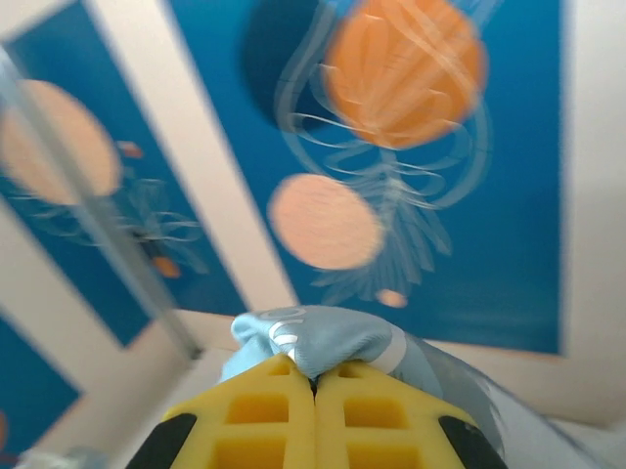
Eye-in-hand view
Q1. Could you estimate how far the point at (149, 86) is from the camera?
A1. Depth: 55.6 cm.

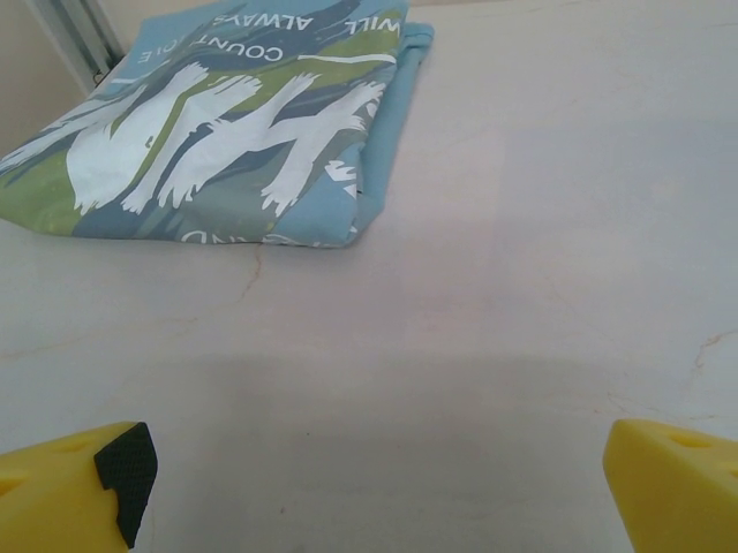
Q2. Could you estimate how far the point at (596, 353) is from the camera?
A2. Depth: 16.7 cm.

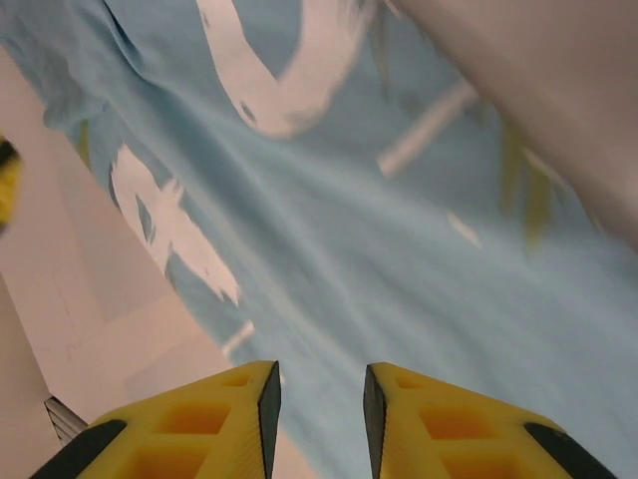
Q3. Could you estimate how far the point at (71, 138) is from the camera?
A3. Depth: 28.1 cm.

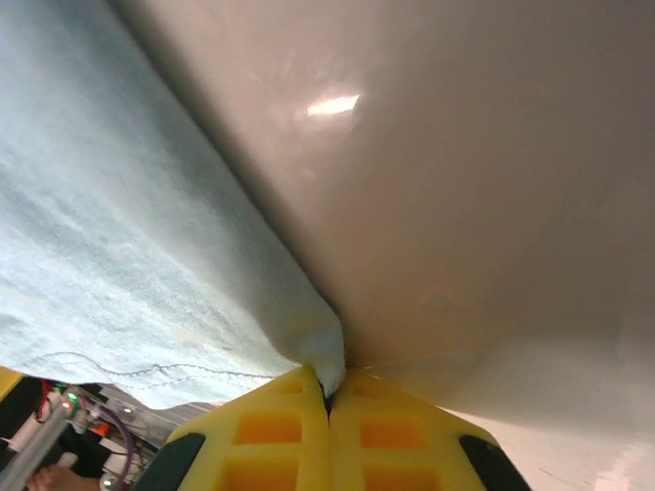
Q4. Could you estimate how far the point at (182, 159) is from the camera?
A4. Depth: 7.4 cm.

